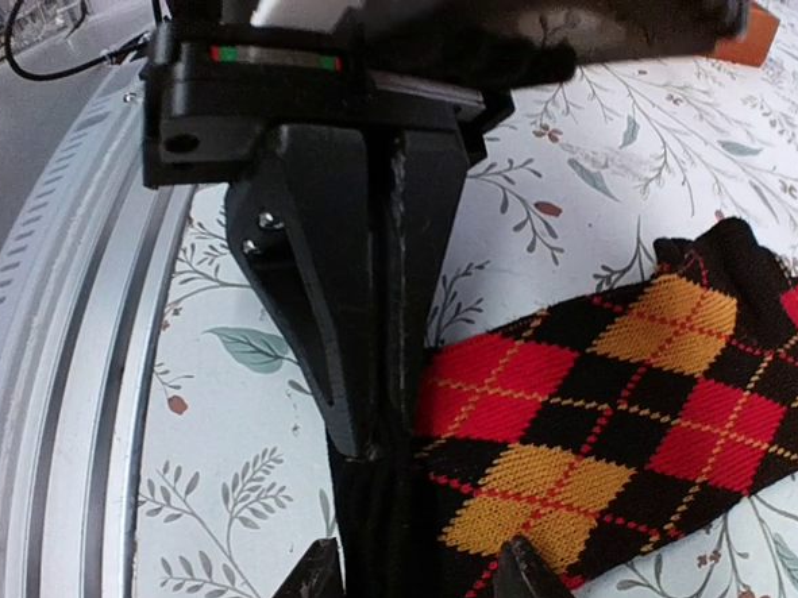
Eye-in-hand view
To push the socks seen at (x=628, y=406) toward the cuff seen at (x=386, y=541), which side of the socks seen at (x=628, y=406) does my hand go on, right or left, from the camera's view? right
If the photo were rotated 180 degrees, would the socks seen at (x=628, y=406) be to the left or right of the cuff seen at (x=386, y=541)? left
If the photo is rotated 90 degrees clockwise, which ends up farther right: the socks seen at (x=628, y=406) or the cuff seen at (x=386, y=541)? the socks
